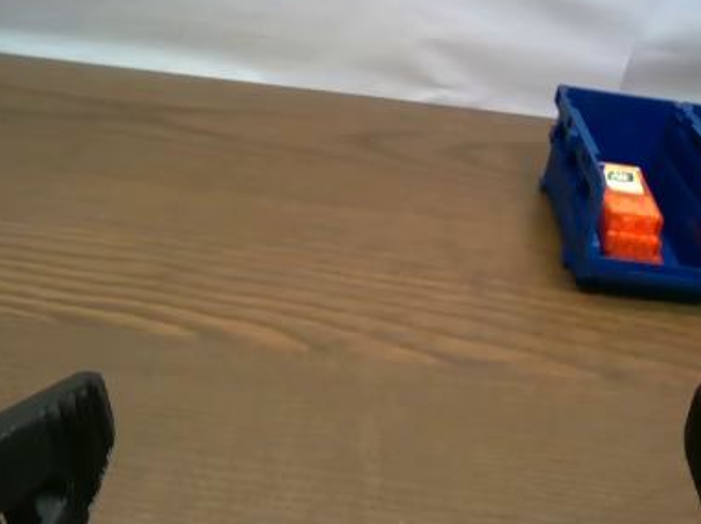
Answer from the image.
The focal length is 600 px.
Estimate the distance from the fingertips to the orange pack. Report lengths in centimeters. Answer in JSON.
Answer:
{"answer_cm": 33.9}
